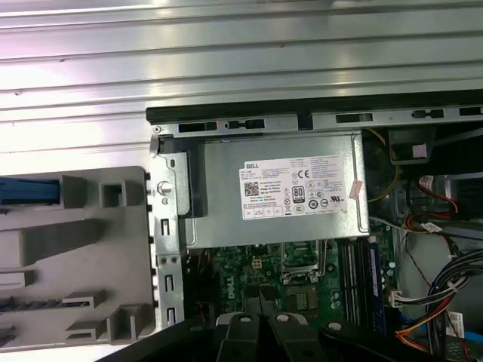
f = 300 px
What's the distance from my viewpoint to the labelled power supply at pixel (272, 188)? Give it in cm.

22.1 cm

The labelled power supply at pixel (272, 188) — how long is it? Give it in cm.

14.3 cm

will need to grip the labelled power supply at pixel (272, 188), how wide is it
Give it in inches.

3.3 in

